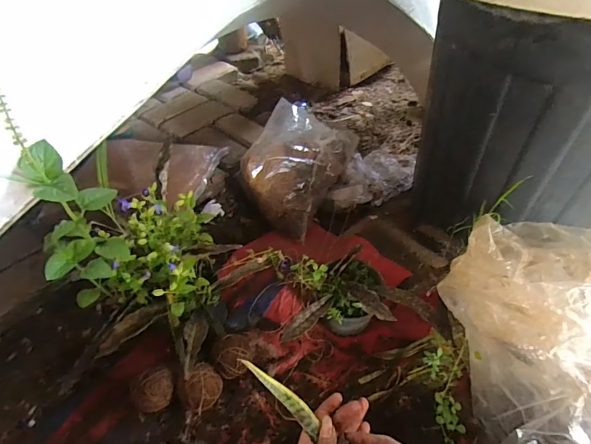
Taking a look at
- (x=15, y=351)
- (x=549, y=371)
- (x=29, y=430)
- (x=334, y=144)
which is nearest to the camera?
(x=549, y=371)

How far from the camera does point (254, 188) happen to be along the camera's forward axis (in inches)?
35.45

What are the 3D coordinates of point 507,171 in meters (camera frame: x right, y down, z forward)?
(0.358, -0.086, 0.612)

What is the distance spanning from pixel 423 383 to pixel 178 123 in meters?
1.018

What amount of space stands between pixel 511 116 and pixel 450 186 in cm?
19.4

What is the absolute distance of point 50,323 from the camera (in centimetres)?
79.3

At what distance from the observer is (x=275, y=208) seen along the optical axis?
906 mm

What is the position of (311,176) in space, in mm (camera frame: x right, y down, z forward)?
(42, -111, 932)

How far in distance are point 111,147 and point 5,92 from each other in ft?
1.843

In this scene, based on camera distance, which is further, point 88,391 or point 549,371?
point 88,391

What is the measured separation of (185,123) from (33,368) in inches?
30.32

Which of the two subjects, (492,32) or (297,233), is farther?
(297,233)

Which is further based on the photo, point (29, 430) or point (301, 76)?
point (301, 76)

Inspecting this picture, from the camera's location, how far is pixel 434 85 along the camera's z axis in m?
0.681

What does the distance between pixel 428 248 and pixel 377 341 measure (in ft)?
0.885

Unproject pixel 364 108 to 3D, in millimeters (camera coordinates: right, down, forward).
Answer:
(238, -386, 1281)

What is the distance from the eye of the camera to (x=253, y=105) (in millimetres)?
1280

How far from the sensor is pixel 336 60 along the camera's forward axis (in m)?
1.328

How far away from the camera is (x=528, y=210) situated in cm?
63.2

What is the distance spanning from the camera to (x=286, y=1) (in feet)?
4.249

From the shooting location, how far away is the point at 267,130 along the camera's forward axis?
2.790 ft

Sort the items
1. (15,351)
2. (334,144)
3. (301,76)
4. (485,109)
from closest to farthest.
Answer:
(485,109) → (15,351) → (334,144) → (301,76)

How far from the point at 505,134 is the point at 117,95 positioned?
0.590m
